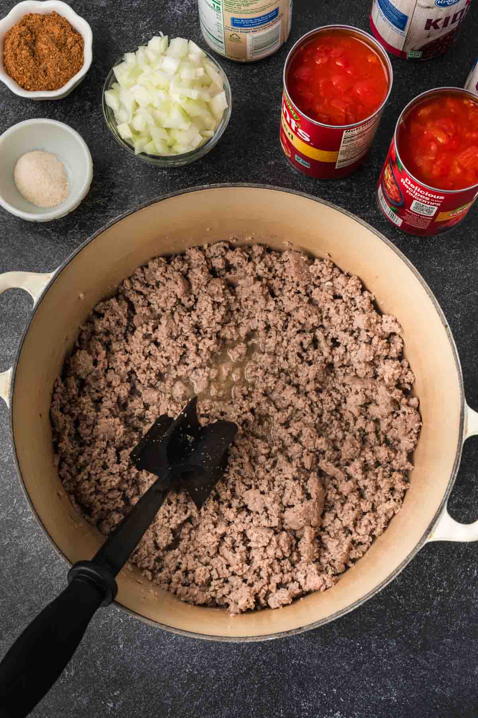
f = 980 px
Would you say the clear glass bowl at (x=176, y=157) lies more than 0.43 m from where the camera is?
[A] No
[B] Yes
B
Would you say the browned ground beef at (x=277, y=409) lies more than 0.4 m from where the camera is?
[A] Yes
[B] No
A
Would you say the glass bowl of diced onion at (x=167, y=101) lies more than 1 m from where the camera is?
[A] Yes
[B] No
B
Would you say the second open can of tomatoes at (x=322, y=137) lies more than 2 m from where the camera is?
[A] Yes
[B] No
B
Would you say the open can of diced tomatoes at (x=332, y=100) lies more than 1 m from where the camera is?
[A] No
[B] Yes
A
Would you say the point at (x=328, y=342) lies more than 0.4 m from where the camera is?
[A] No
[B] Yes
B
